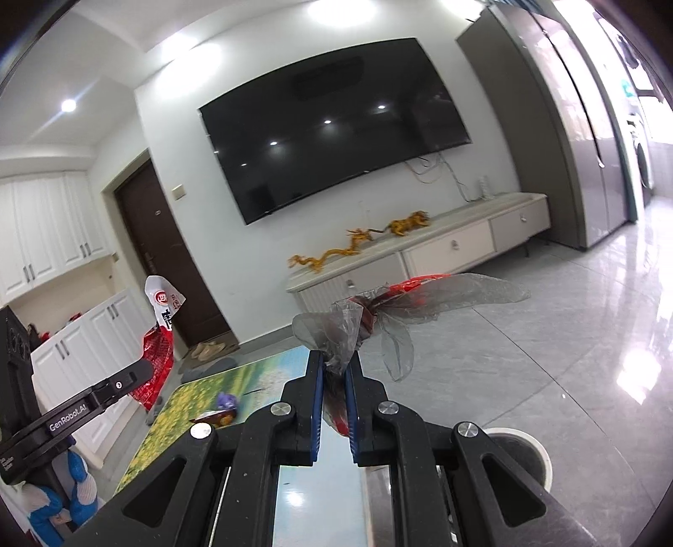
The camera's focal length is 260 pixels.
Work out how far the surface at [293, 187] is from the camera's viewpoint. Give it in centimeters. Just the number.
141.7
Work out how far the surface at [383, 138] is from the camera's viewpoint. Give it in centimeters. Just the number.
133.7
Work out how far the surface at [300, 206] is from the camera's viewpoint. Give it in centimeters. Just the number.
151.5
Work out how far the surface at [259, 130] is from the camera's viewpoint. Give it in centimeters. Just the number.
127.6
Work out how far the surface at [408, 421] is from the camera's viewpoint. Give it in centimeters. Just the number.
7.1
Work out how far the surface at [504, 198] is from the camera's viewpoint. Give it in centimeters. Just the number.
137.8
